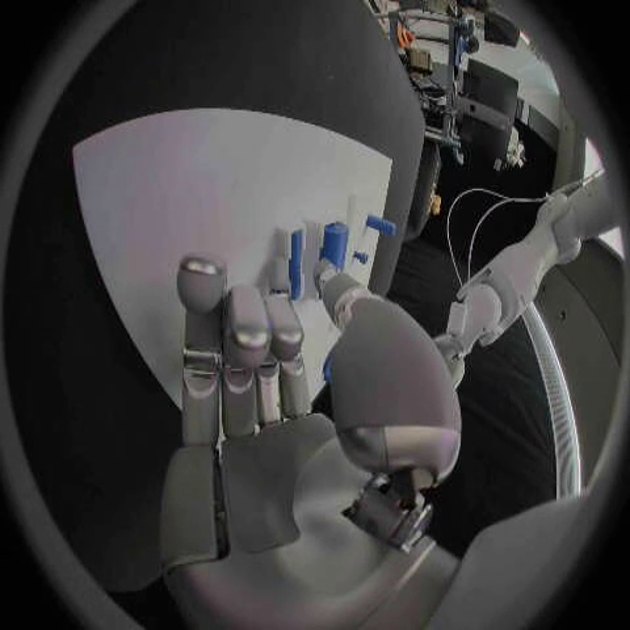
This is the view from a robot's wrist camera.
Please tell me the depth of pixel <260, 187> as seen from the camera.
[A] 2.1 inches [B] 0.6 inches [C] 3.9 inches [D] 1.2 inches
C
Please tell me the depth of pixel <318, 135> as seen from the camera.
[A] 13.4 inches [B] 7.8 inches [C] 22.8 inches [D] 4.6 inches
D
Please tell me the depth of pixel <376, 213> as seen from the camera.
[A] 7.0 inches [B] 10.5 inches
B
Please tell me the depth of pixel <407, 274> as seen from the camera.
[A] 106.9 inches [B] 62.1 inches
B
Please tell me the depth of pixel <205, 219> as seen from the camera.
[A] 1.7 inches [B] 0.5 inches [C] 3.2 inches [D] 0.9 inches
C
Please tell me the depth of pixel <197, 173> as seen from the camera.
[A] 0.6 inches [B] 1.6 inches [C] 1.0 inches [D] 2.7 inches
D
